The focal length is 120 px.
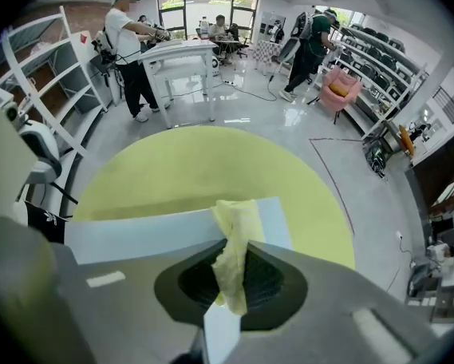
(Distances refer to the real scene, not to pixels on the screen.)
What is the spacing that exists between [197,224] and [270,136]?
136.3 centimetres

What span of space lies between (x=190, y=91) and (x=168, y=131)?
1.970 meters

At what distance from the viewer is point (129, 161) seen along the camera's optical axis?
214mm

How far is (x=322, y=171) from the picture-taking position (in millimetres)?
1093

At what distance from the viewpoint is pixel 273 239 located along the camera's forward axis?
115 mm

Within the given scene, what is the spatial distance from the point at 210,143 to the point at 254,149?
0.292 ft

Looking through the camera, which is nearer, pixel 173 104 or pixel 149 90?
pixel 149 90

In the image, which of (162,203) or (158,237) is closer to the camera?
(158,237)

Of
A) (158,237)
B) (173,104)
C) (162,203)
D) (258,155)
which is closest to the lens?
(158,237)

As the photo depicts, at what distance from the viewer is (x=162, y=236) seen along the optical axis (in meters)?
0.112

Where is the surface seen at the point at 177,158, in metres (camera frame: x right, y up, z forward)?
(-0.094, 0.045, 0.220)

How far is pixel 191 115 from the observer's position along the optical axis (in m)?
1.355

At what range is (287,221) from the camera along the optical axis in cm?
17.8

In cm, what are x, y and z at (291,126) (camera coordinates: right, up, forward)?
(84.3, 74.5, 137.3)

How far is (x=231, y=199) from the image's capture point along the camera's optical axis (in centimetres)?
19.1

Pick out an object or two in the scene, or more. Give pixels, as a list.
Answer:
- desk (183, 51)
- yellow cloth (237, 242)

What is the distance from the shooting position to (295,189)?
0.201 meters

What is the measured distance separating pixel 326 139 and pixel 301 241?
1.844m
